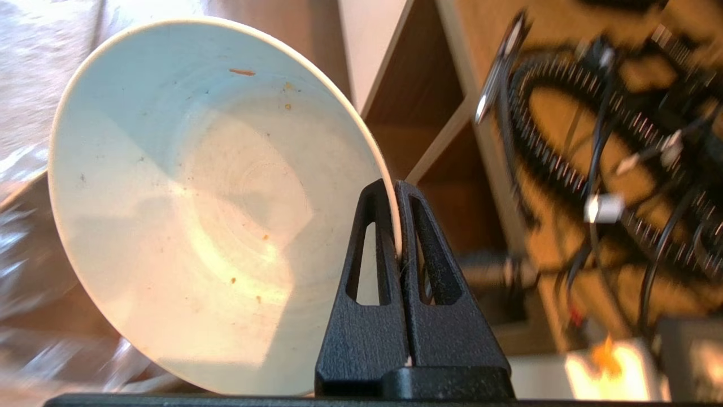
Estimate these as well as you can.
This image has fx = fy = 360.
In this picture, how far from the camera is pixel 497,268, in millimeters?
258 mm
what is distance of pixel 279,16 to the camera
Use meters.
0.930 m
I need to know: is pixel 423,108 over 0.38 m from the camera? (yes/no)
Yes
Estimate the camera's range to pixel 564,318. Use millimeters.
243 mm
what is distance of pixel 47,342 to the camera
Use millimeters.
491 mm
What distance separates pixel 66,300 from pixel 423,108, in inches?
23.3 in
